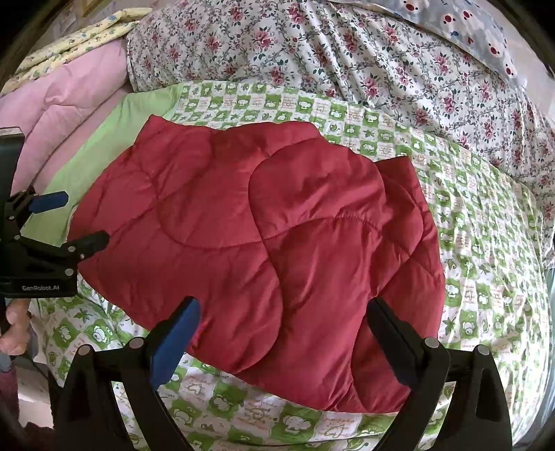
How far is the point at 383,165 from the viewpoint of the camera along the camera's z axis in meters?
0.252

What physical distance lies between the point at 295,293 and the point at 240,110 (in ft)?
1.605

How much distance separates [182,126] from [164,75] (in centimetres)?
43.1

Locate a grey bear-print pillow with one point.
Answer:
(468, 24)

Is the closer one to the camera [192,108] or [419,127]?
[419,127]

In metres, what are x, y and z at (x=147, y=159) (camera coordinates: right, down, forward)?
(-0.187, -0.109, 0.241)

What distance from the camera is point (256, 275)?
0.159 metres

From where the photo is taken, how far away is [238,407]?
0.169 m

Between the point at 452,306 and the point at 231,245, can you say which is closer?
the point at 231,245

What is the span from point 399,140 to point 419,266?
0.351m

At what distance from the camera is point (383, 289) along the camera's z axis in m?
0.162

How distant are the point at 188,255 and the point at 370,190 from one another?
0.191 metres

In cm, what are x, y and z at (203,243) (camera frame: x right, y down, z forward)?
(-6.4, 0.5, 16.7)

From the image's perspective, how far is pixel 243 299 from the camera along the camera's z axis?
0.149 m

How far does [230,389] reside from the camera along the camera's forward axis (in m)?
0.186

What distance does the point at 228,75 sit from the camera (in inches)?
17.74

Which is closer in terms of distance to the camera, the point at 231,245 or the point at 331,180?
the point at 231,245

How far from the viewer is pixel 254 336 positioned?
0.140 meters
